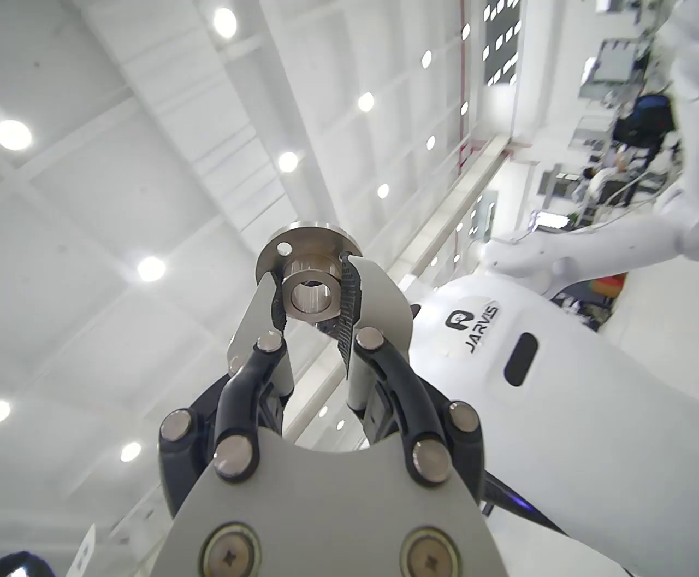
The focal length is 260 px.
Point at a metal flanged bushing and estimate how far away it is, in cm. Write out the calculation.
Location: (302, 253)
Opposite edges: (261, 252), (340, 281)
Span in the image = √((340 - 261)² + (281 - 252)²) = 84 px
Physical span ≈ 4.3 cm
Depth = focal length · physical span / span in the image = 260 · 4.3 / 84 = 13.3 cm
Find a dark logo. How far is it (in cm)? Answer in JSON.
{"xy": [457, 321], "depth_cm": 32.8}
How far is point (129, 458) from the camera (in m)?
3.581
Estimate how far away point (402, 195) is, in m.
5.667
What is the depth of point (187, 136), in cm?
296.4
